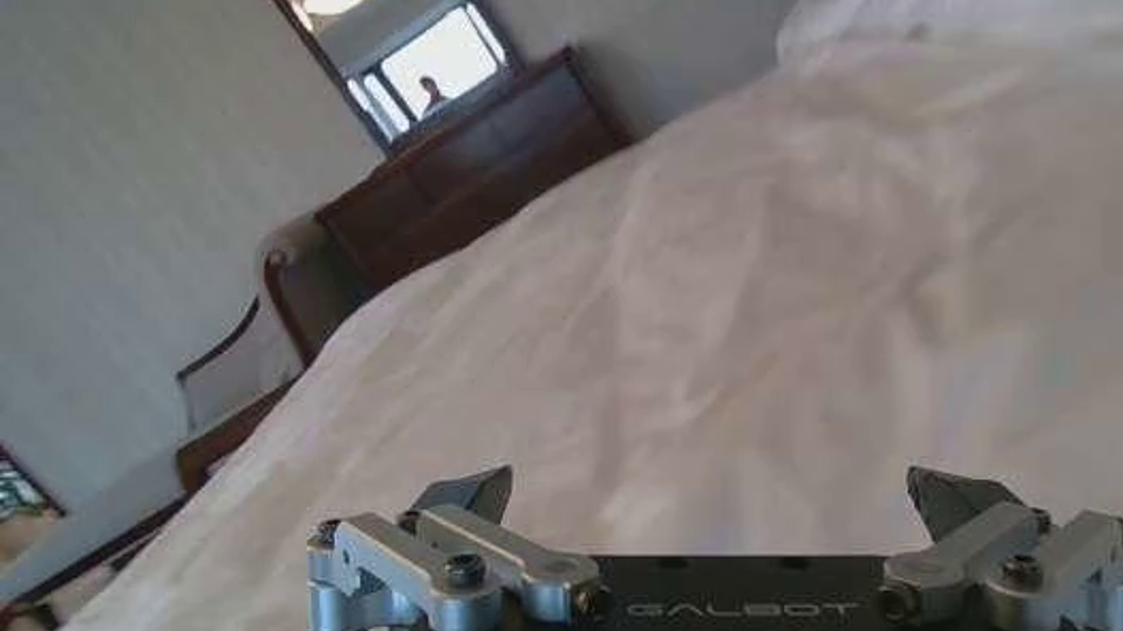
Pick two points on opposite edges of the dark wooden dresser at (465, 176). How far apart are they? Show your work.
Real size ≈ 111.6 cm
Edges: (345, 251), (593, 97)
Size in pixels = sqrt((593 - 345)^2 + (251 - 97)^2) = 292 px
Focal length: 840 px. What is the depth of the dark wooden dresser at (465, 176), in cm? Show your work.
Distance from the camera = focal length * real size / size in pixels = 840 * 111.6 / 292 = 321.0 cm
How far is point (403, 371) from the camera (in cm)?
89.2
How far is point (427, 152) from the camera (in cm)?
308.3
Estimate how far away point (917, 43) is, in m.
0.886
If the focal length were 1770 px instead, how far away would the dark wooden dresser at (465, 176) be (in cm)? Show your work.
Distance from the camera = focal length * real size / size in pixels = 1770 * 111.6 / 292 = 676.5 cm
